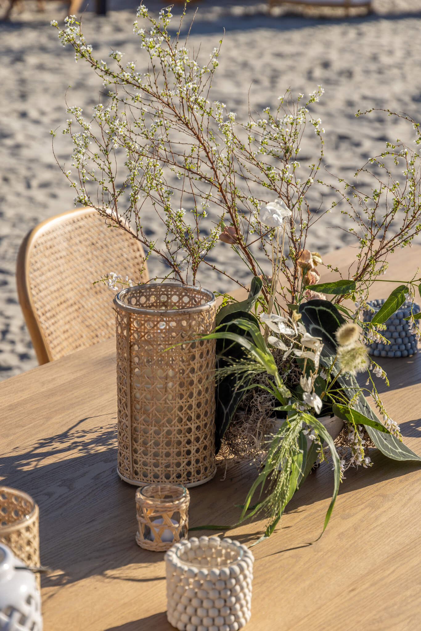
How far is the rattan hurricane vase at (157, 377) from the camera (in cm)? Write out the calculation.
Edges: (164, 283), (163, 482)
Real span ≈ 30.9 cm
Span in the image = √((164 − 163)² + (482 − 283)²) = 199 px
Focal length ≈ 1790 px
Distance from the camera = focal length × real span / span in the image = 1790 × 30.9 / 199 = 277.9 cm
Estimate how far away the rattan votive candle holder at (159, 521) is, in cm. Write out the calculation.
Edges: (162, 483), (162, 551)
Real span ≈ 10.0 cm
Span in the image = 551 − 483 = 68 px
Distance from the camera = focal length × real span / span in the image = 1790 × 10.0 / 68 = 263.2 cm
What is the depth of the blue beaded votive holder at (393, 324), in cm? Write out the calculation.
Edges: (383, 299), (383, 357)
Real span ≈ 11.0 cm
Span in the image = 357 − 299 = 58 px
Distance from the camera = focal length × real span / span in the image = 1790 × 11.0 / 58 = 339.5 cm
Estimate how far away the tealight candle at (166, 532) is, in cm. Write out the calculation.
Edges: (154, 522), (178, 523)
Real span ≈ 3.6 cm
Span in the image = √((178 − 154)² + (523 − 522)²) = 24 px
Distance from the camera = focal length × real span / span in the image = 1790 × 3.6 / 24 = 268.5 cm
